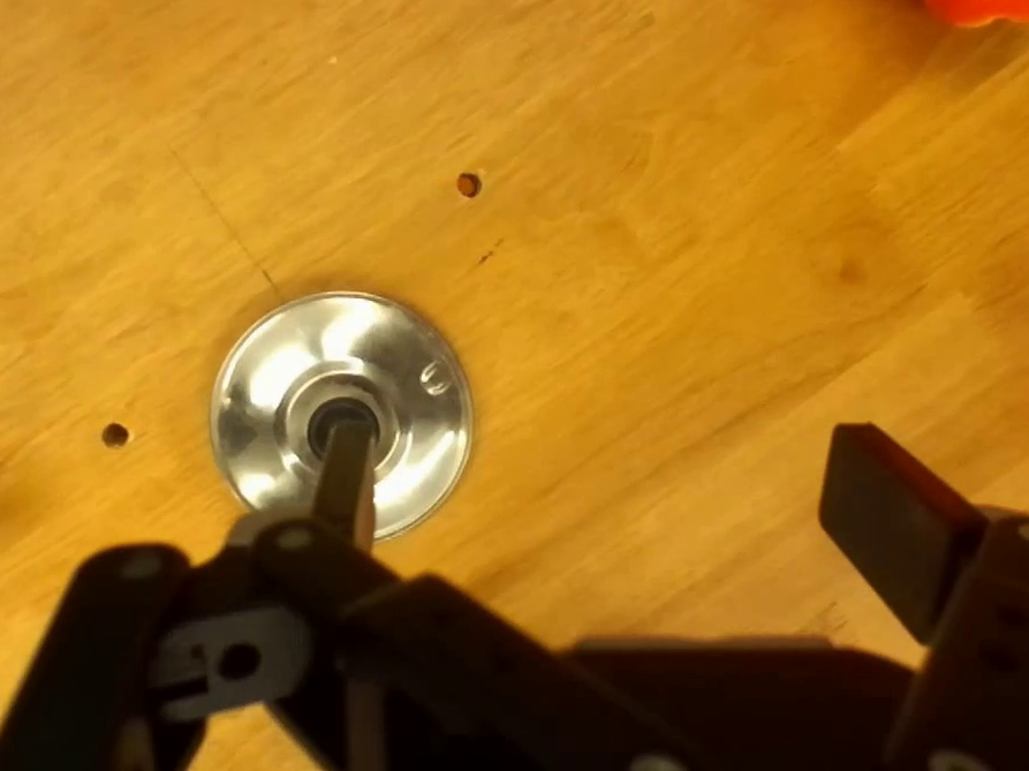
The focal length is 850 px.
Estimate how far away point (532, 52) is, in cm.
30.6
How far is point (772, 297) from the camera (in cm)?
32.6
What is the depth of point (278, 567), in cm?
10.9
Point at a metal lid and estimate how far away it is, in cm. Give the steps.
Location: (341, 357)
Endpoints: (218, 377), (469, 440)
Size in pixels = sqrt((469 - 218)^2 + (440 - 377)^2) = 259 px
True size ≈ 9.5 cm
Depth = focal length * true size / size in pixels = 850 * 9.5 / 259 = 31.2 cm
